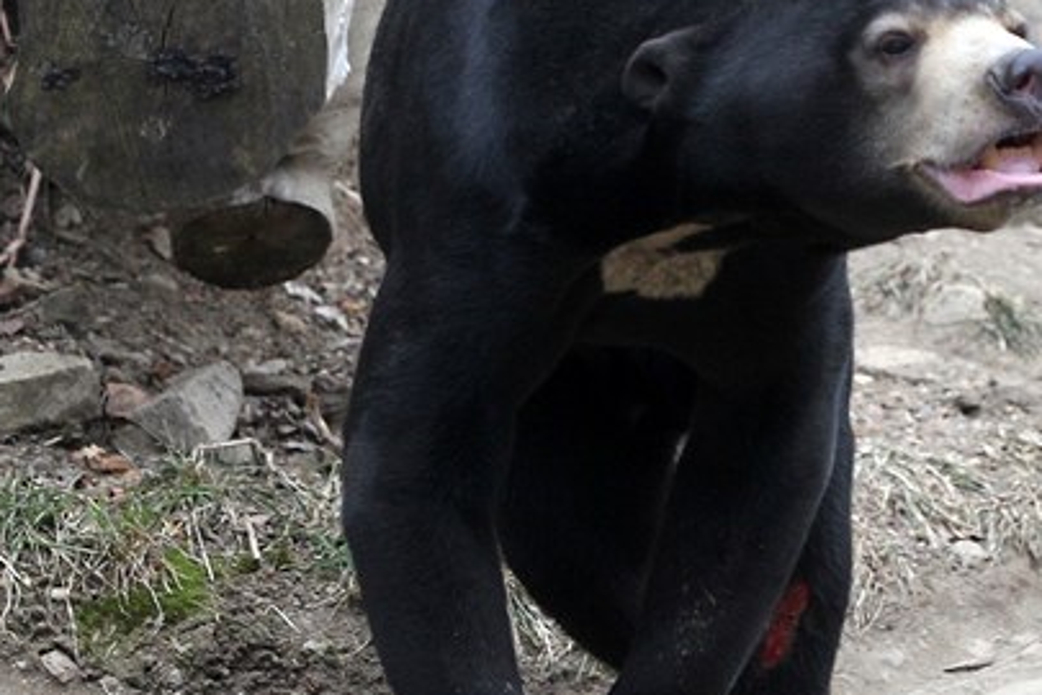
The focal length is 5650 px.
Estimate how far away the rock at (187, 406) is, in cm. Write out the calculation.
Edges: (131, 420), (242, 379)
Physical size ≈ 28.2 cm
Size in pixels = √((242 - 131)² + (420 - 379)²) = 118 px
Distance from the camera = focal length × physical size / size in pixels = 5650 × 28.2 / 118 = 1350.3 cm
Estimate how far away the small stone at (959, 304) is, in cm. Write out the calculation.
Edges: (922, 308), (986, 300)
Physical size ≈ 19.3 cm
Size in pixels = √((986 - 922)² + (308 - 300)²) = 64 px
Distance from the camera = focal length × physical size / size in pixels = 5650 × 19.3 / 64 = 1703.8 cm
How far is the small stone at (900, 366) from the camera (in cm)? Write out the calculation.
Edges: (855, 356), (944, 368)
Physical size ≈ 26.2 cm
Size in pixels = √((944 - 855)² + (368 - 356)²) = 90 px
Distance from the camera = focal length × physical size / size in pixels = 5650 × 26.2 / 90 = 1644.8 cm
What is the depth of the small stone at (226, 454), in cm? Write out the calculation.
Edges: (202, 452), (258, 452)
Physical size ≈ 13.3 cm
Size in pixels = 258 - 202 = 56 px
Distance from the camera = focal length × physical size / size in pixels = 5650 × 13.3 / 56 = 1341.9 cm
